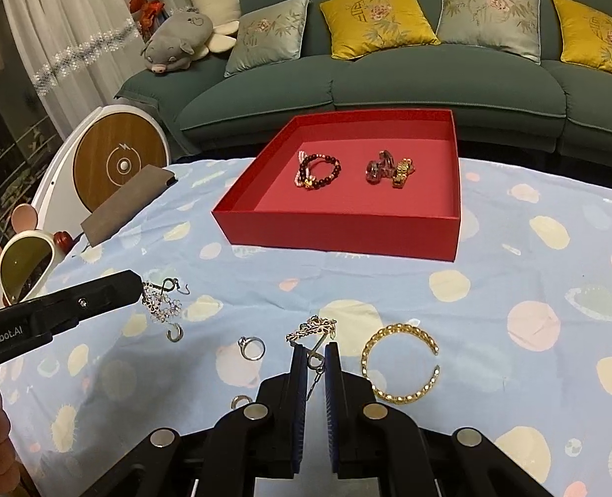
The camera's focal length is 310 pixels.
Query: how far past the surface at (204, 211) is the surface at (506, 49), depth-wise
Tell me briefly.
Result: Close to 33.5 centimetres.
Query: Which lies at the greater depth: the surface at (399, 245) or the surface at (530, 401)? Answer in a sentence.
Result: It's the surface at (399, 245).
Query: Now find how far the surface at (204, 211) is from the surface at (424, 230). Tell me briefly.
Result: Approximately 30.1 centimetres.
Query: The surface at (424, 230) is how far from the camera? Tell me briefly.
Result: About 22.9 centimetres.
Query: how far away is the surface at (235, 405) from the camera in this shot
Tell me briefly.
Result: Depth: 20.5 centimetres.
